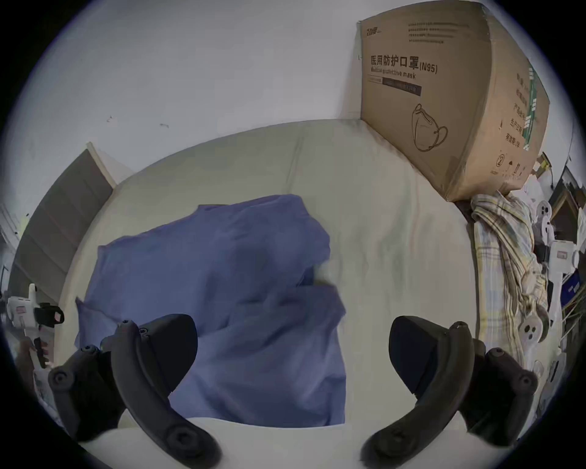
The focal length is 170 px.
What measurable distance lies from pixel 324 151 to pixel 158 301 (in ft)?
1.675

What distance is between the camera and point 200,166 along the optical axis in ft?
1.620

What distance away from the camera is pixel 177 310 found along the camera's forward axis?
211 mm

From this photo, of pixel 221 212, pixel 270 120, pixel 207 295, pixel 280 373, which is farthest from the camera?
pixel 270 120

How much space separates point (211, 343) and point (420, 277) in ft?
0.988

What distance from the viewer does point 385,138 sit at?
1.619 ft

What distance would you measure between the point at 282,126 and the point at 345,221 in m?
0.569

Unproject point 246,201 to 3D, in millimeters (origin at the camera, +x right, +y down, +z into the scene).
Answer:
(-93, -67, 335)

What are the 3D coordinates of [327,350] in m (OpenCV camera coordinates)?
(0.039, 0.129, 0.164)

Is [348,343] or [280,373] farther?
[348,343]

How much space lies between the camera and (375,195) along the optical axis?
1.022 feet

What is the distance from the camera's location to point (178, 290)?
23.1cm

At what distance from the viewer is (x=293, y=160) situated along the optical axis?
0.420 metres

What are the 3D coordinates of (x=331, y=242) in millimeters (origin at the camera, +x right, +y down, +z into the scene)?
(58, 12, 258)

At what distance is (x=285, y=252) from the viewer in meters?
0.249

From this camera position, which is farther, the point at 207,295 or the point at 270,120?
the point at 270,120

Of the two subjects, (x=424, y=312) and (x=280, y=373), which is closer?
(x=280, y=373)

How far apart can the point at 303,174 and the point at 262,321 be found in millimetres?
309

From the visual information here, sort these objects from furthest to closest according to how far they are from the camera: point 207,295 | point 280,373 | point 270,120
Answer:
point 270,120, point 207,295, point 280,373

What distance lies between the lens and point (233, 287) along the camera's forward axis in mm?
227

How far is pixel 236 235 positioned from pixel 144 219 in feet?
1.107

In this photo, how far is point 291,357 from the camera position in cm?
15.9

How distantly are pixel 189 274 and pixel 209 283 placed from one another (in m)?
0.048
